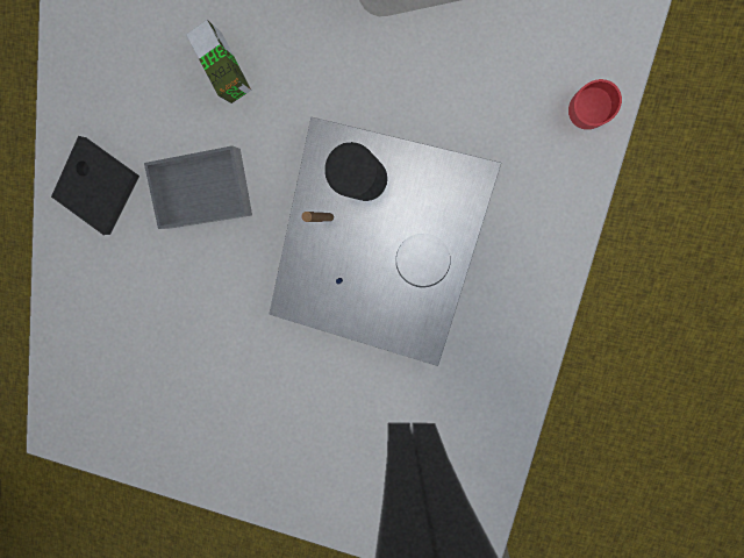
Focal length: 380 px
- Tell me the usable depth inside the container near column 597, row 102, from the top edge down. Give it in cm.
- 1.4 centimetres
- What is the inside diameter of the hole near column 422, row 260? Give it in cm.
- 5.1 centimetres
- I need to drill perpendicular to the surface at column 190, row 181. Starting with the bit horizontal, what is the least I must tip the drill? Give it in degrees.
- 90°
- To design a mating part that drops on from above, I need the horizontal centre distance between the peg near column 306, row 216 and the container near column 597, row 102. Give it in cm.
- 24.9 centimetres
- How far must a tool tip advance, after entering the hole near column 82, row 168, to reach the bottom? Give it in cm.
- 0.8 centimetres
